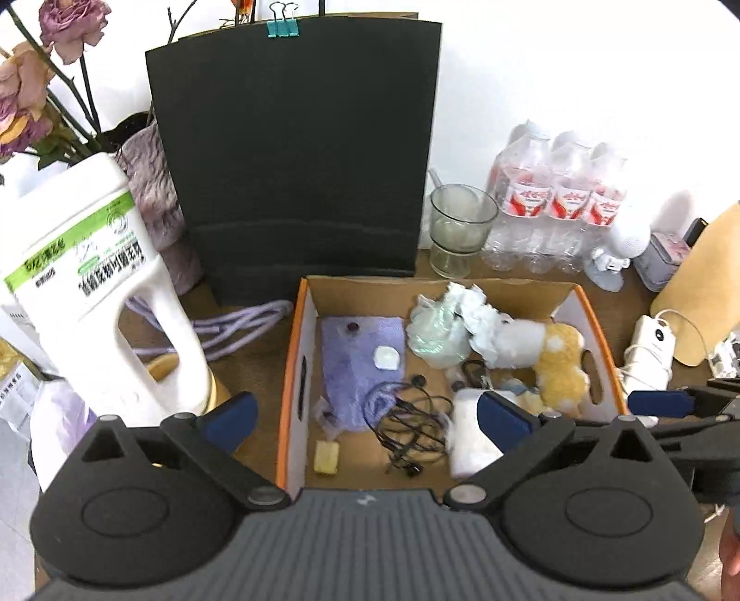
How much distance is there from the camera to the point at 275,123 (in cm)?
25.7

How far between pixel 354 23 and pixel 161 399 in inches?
12.49

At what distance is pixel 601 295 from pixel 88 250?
612 millimetres

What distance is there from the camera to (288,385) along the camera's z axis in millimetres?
287

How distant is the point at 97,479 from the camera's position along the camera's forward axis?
1.96 inches

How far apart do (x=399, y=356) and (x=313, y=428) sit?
4.81 inches

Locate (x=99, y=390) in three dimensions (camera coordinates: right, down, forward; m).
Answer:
(-0.178, 0.054, 0.173)

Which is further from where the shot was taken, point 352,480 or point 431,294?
point 431,294

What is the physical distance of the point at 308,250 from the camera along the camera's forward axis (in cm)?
36.9

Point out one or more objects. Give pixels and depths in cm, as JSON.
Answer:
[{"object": "white wall", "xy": [555, 69], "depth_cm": 27.9}, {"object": "shared cardboard box", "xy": [296, 351], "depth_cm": 31.2}]

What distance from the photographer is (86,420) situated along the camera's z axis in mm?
245

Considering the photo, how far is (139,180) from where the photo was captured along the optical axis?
292 millimetres

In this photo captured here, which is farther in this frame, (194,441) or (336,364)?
(336,364)

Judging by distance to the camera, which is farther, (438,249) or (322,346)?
(438,249)

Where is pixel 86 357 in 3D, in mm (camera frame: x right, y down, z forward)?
(-178, 30, 163)

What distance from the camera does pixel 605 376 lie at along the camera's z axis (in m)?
0.305

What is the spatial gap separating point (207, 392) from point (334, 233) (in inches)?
7.82

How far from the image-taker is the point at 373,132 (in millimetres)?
261
